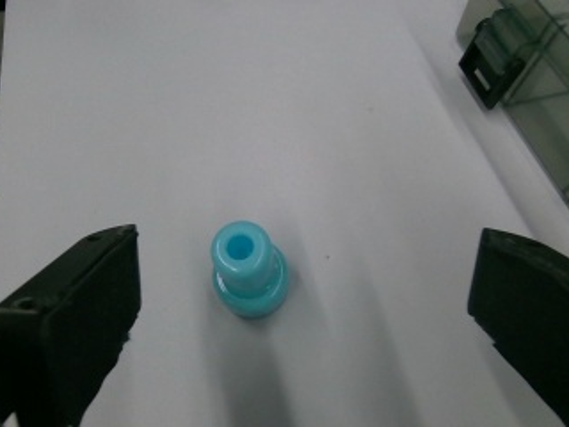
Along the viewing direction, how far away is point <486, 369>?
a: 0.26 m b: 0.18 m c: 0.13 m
c

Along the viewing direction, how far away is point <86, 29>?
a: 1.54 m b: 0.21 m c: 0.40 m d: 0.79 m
b

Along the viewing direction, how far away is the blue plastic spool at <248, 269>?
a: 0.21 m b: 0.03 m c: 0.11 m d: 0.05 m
c

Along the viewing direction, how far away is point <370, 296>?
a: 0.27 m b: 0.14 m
b

